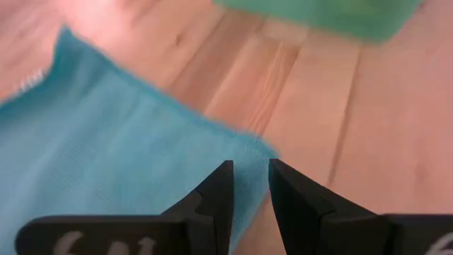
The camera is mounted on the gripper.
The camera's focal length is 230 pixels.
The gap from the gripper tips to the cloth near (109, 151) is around 9.4 cm.
